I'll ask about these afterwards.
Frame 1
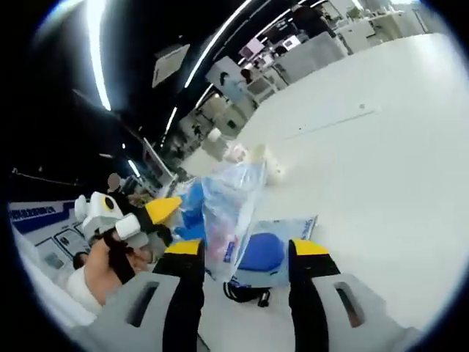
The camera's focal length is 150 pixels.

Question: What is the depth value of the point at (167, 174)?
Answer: roughly 70.4 centimetres

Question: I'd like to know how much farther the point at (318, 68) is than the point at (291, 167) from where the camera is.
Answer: roughly 46.0 centimetres

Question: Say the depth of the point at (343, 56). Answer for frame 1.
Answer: roughly 64.2 centimetres

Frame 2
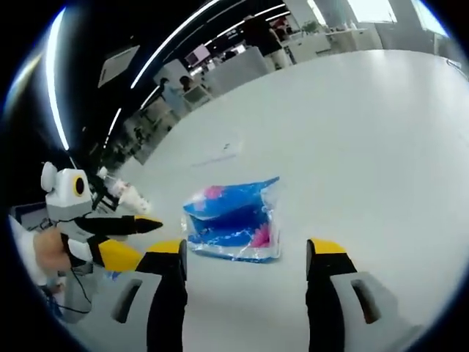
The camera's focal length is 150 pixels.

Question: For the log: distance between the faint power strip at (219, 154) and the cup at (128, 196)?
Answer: roughly 25.3 centimetres

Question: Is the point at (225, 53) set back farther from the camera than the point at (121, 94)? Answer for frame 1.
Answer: yes

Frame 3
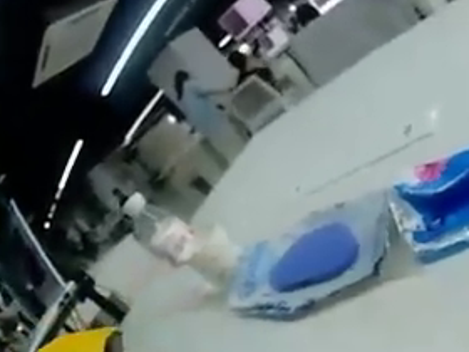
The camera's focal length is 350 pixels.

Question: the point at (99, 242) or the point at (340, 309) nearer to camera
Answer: the point at (340, 309)

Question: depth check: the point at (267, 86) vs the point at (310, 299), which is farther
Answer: the point at (267, 86)

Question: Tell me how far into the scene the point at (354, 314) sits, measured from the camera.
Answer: roughly 24.8 centimetres

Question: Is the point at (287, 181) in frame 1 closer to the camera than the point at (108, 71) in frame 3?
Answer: yes

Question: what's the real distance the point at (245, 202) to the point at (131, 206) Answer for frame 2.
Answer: roughly 32.7 centimetres

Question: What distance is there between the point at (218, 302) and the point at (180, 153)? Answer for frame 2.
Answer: roughly 47.2 centimetres

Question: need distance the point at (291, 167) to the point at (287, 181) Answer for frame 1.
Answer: roughly 3.7 centimetres

